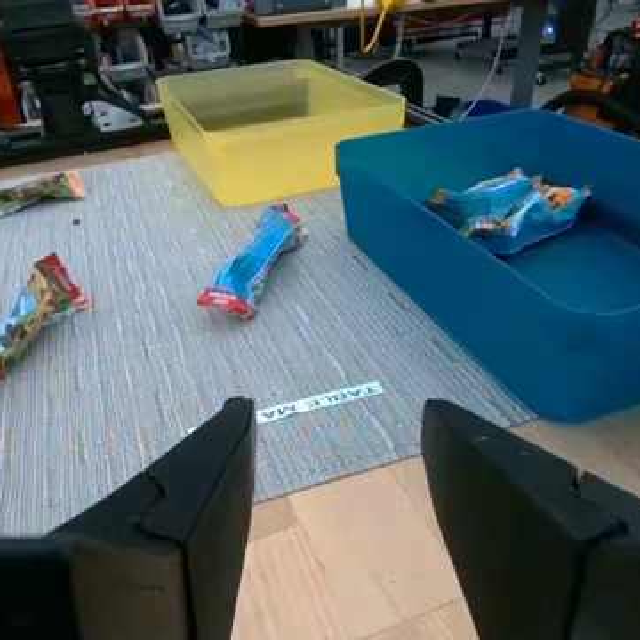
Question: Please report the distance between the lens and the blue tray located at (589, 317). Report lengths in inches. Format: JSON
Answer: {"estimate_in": 8.9}

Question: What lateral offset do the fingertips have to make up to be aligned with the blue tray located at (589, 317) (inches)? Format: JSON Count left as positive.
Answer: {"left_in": -4.3}

